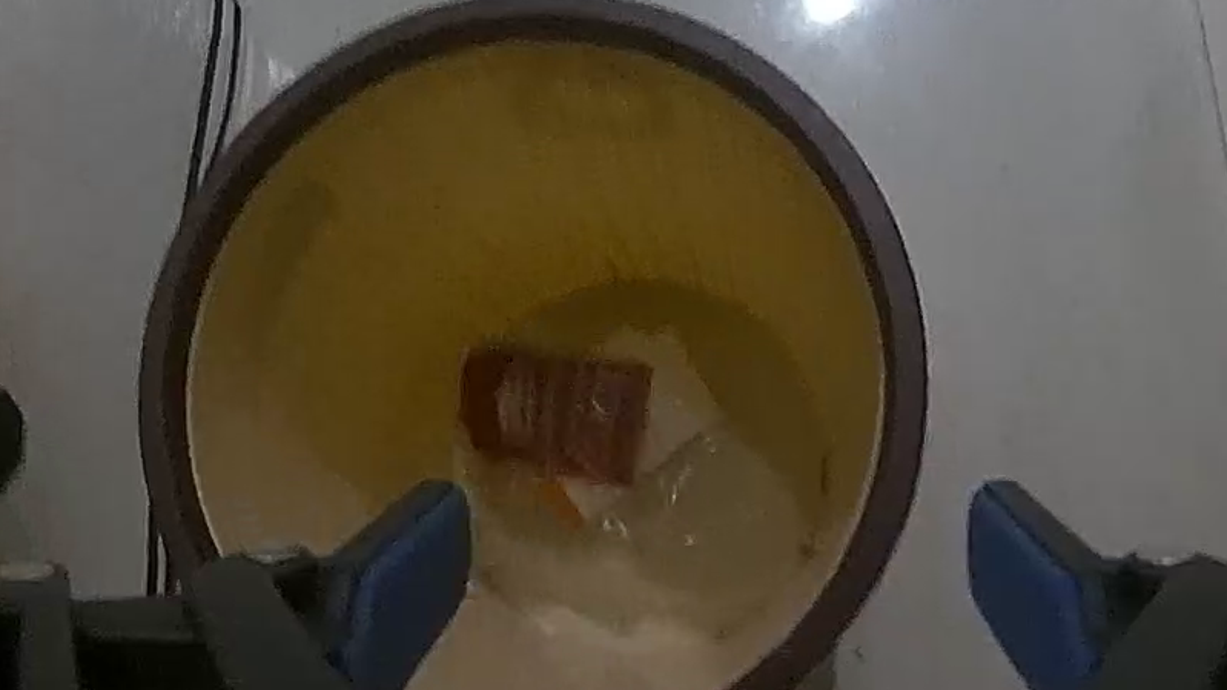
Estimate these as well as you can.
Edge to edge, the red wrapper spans six centimetres.
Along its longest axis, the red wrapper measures ten centimetres.
